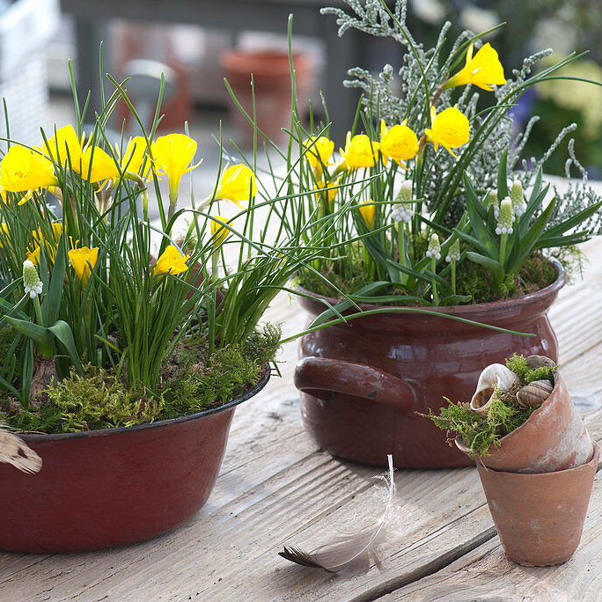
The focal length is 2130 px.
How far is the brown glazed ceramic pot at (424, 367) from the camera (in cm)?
135.7
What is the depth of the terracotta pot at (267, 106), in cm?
554.3
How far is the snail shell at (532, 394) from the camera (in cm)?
123.4
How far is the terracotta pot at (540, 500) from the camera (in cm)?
125.2
